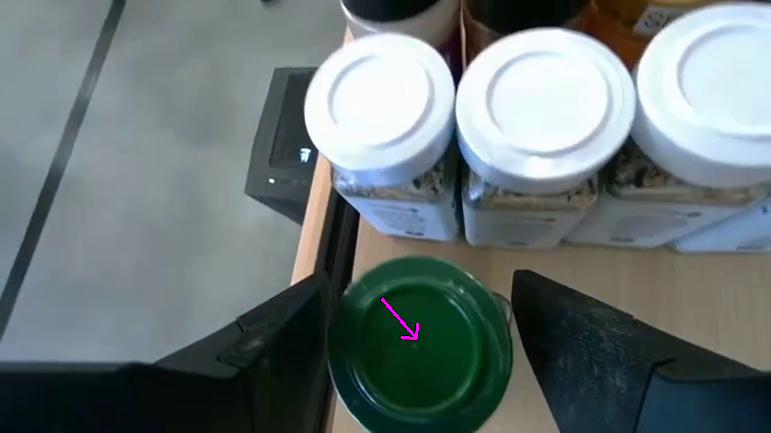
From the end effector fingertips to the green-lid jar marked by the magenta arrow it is 22mm.
